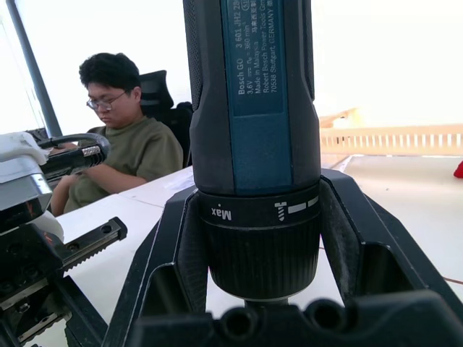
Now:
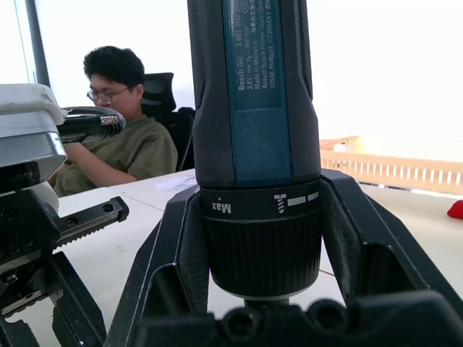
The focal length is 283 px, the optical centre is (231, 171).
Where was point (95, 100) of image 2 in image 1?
[95, 107]
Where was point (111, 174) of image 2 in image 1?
[120, 179]
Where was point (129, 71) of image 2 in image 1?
[124, 75]
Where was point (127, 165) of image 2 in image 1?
[135, 168]
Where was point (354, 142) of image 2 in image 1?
[354, 113]
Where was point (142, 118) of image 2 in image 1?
[143, 120]
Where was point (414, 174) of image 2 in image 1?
[417, 139]
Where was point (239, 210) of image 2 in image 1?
moved
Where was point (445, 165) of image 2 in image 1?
[448, 126]
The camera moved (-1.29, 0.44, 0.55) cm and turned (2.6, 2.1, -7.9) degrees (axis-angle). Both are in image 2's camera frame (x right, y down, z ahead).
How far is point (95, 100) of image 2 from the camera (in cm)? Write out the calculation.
Match in image 1: (95, 107)
Lens distortion: small
Corrected for the turn = (95, 107) rotated by (-2.6, -2.1, 7.9) degrees = (93, 100)
Parallax in x = 93 − 95 = -2 px, too small to triangulate
Estimated depth ≈ 100.6 cm
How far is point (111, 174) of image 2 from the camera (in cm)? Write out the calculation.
Match in image 1: (120, 179)
Lens distortion: small
Corrected for the turn = (120, 179) rotated by (-2.6, -2.1, 7.9) degrees = (107, 176)
Parallax in x = 107 − 111 = -4 px, too small to triangulate
Estimated depth ≈ 85.3 cm
